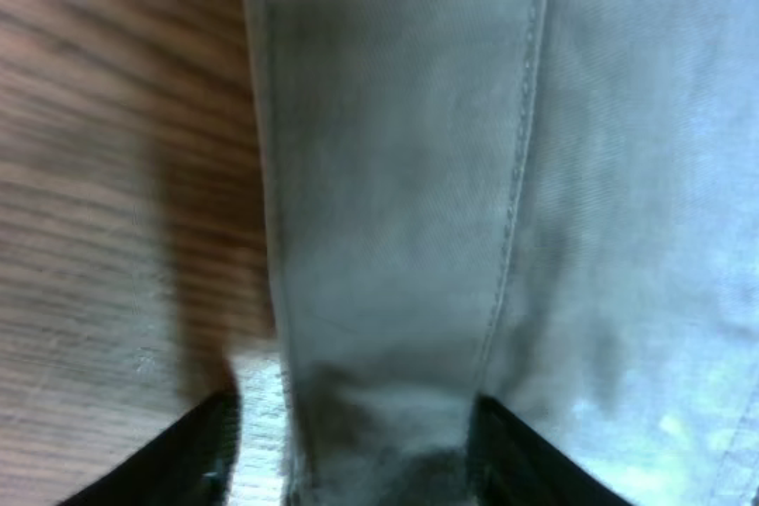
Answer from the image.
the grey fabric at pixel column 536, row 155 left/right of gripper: right
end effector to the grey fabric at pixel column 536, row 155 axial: 12 millimeters
